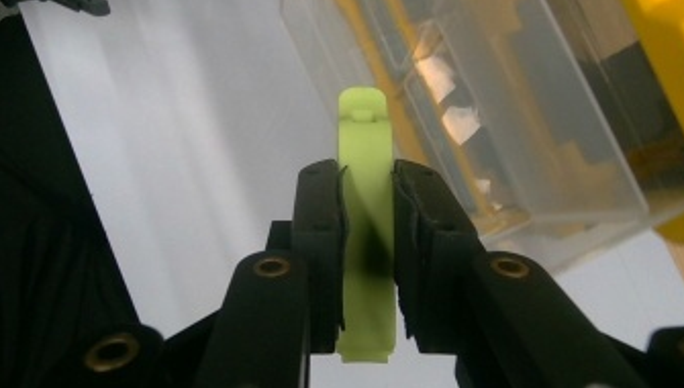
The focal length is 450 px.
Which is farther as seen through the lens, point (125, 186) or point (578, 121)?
point (125, 186)

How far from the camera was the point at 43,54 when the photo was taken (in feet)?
1.340

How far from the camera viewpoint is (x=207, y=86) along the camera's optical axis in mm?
423

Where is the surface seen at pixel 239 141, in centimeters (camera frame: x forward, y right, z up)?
(42.2, -9.8, 5.0)

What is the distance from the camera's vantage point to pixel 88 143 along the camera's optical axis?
1.337 feet

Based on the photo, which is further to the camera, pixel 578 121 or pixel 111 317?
pixel 111 317

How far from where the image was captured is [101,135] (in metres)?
0.409

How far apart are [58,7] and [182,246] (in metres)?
0.259

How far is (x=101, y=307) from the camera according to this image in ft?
1.514

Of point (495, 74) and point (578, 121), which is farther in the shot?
point (495, 74)

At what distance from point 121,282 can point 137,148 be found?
15.4cm

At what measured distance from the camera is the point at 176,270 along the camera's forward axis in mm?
408

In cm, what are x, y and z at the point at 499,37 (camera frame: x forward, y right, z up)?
(18.6, 6.6, 6.5)

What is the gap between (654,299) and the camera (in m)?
0.452

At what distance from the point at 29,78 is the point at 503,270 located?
0.538 m

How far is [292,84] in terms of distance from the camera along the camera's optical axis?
43.2 centimetres

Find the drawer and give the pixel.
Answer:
(468, 97)

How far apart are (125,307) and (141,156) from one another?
0.168 metres
